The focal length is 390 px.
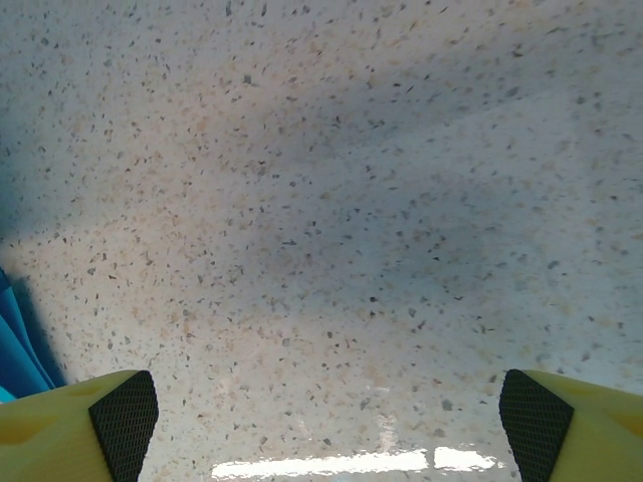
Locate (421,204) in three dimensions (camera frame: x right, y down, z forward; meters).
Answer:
(0.035, -0.014, 0.139)

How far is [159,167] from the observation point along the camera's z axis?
16.9 centimetres

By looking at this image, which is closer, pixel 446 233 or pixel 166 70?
pixel 446 233

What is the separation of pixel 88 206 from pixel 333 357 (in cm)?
13.0

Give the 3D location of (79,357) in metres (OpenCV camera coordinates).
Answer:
(-0.112, 0.052, 0.179)

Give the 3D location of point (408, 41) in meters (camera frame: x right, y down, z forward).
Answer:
(0.031, -0.073, 0.141)

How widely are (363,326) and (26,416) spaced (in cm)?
10.0

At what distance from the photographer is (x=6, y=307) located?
184 mm

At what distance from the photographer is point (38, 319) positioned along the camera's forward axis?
186 mm

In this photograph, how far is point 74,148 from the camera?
0.18 meters

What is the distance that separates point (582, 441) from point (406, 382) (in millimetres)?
77

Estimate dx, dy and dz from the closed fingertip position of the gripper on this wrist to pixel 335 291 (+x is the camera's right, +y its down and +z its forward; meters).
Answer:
(0.003, -0.017, 0.054)

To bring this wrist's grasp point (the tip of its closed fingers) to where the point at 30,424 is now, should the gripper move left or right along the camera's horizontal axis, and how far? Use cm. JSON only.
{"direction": "left", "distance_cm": 5.4}

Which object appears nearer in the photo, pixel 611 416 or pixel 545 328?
pixel 611 416

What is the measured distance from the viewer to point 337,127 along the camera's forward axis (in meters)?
0.15

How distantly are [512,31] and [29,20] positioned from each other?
0.22 metres

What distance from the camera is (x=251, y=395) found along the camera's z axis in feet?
0.51

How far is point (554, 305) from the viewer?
0.13 meters

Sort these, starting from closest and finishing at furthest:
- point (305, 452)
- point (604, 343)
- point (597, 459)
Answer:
1. point (597, 459)
2. point (604, 343)
3. point (305, 452)

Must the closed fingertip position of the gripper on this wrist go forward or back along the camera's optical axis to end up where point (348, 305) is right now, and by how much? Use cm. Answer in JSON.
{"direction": "forward", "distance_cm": 5.2}

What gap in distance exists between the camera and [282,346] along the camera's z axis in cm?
15.2

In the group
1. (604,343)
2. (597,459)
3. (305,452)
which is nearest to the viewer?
(597,459)

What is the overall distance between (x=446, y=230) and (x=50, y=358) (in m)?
0.19

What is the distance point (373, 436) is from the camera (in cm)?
14.2

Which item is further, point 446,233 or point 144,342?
point 144,342

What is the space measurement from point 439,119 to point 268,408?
0.412 feet

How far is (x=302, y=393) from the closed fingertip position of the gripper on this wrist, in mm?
62
